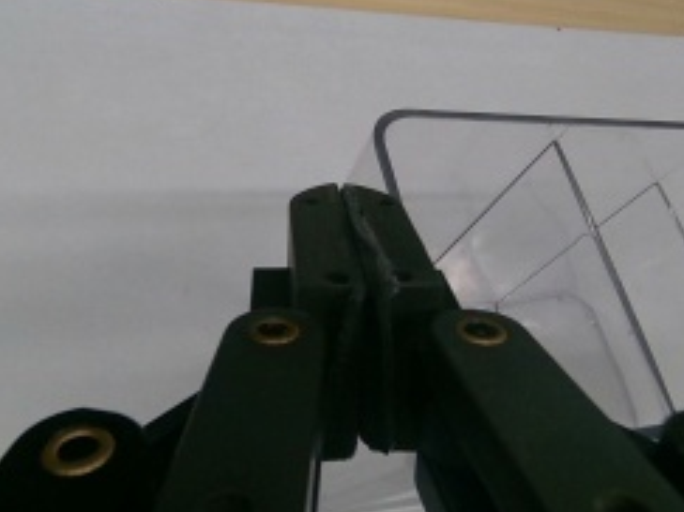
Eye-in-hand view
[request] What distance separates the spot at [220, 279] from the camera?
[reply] I'd estimate 19.8 cm.
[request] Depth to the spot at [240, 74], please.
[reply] Depth: 24.1 cm.
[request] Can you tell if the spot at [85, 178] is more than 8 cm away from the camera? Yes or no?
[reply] Yes
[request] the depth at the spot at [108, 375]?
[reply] That's 17.3 cm.
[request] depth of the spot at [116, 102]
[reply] The camera is 21.8 cm from the spot at [116, 102].
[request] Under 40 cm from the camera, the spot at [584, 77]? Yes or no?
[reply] Yes
